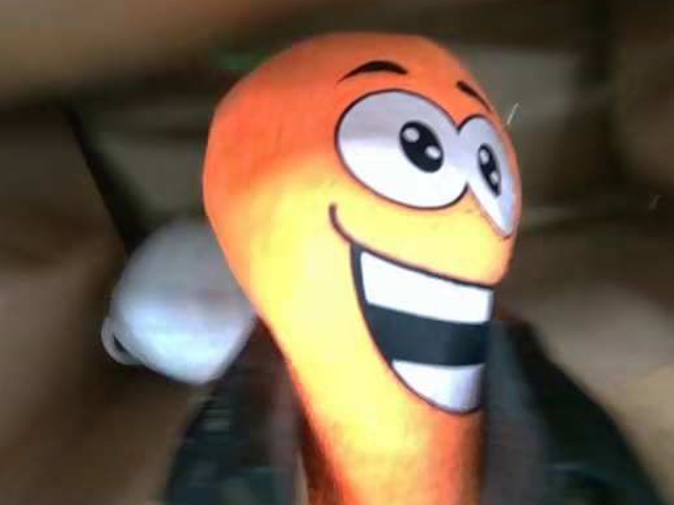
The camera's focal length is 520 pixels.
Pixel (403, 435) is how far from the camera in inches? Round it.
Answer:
Pixel (403, 435) sits about 3 in away.
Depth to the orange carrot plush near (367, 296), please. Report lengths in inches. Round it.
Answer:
3 in, roughly.
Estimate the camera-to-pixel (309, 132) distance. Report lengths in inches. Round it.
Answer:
Pixel (309, 132) sits about 3 in away.
